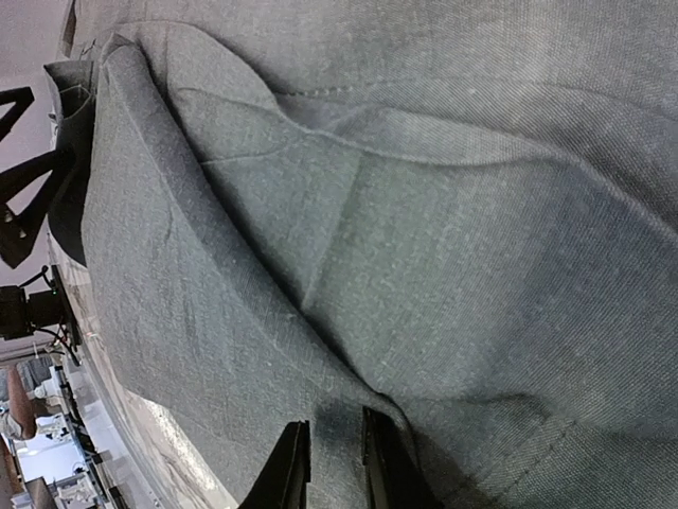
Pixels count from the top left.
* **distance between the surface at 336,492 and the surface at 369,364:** 5.3 centimetres
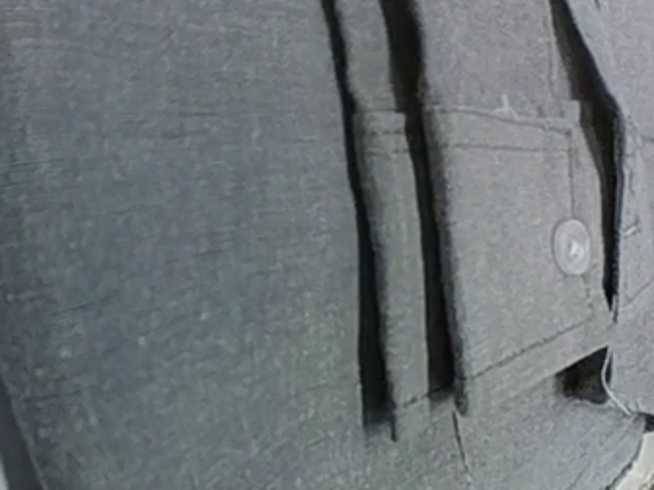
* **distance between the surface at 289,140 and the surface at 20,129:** 4.0 centimetres
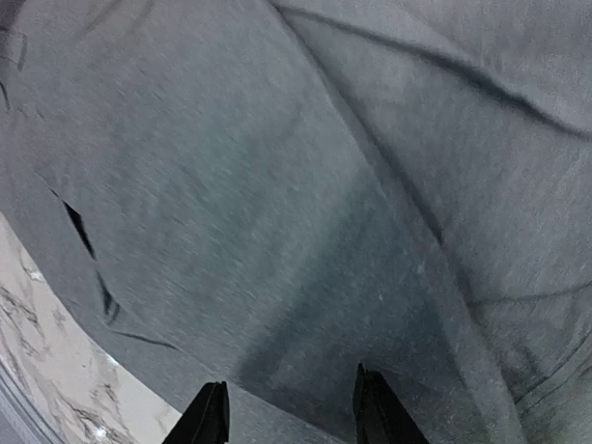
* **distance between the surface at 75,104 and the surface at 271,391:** 16.7 centimetres
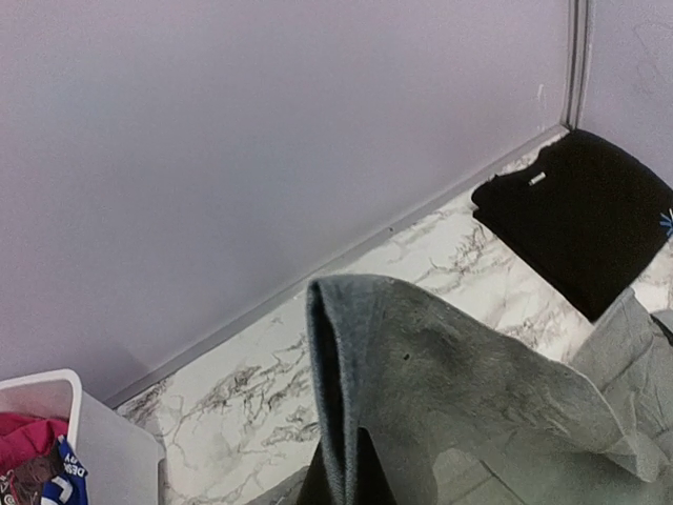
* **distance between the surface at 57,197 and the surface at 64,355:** 23.9 centimetres
